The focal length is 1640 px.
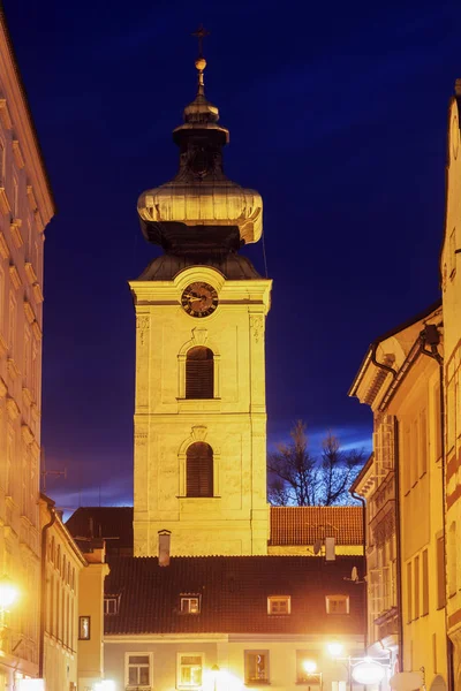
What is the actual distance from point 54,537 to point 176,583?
1153 inches

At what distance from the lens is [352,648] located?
71625 millimetres

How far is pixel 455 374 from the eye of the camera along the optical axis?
2652 cm

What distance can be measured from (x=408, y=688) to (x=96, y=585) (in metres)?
35.5

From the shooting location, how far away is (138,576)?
75375mm

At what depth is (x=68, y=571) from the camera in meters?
54.4

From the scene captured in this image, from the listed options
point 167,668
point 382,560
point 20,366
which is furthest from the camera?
point 167,668

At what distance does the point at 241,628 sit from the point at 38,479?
1355 inches

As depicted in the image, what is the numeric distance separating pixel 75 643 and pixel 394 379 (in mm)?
25291

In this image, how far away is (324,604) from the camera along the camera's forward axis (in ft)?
243

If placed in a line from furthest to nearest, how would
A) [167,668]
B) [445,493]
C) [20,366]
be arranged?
1. [167,668]
2. [20,366]
3. [445,493]

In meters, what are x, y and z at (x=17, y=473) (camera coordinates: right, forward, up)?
(-4.42, 34.03, -2.67)

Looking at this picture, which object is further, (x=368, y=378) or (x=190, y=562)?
(x=190, y=562)

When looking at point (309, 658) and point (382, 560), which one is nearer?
point (382, 560)

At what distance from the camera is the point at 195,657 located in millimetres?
71438

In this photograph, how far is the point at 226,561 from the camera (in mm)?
77125

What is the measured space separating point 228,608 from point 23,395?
3973 cm

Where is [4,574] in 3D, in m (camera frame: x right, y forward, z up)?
(-3.87, 27.92, -3.90)

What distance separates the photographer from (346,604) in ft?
242

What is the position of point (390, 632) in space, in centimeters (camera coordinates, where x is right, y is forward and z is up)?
(409, 4188, -736)

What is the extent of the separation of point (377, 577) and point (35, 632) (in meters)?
12.0

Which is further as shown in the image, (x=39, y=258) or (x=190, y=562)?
(x=190, y=562)

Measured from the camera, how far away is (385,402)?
40.4 metres
